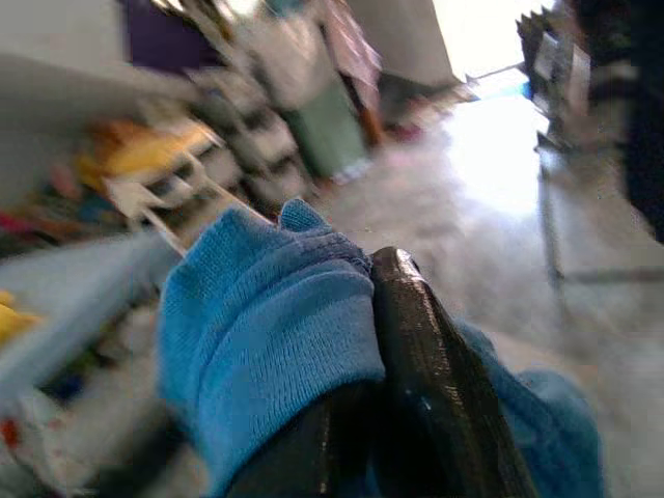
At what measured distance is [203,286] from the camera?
0.081 meters

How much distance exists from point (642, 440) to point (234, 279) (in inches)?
40.18

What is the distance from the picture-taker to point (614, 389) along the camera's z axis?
879 mm

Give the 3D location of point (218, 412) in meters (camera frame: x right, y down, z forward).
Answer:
(-0.018, 0.027, 0.066)

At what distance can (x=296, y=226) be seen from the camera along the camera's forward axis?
9.7 cm

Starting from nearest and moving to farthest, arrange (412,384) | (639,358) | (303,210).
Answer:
(412,384)
(303,210)
(639,358)

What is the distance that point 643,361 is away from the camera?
0.894 metres

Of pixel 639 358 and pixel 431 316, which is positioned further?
pixel 639 358

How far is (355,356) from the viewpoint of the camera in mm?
61

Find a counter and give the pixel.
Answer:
(72, 280)

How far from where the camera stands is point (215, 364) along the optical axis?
7.1 cm

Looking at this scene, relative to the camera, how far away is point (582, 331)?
1.013 meters

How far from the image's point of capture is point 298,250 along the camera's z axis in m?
0.079

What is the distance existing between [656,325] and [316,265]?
1.149m

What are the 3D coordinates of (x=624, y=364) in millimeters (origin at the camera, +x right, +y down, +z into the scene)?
(633, 264, 908)

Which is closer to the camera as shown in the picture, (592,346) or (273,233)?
(273,233)

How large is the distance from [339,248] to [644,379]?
105.7 centimetres
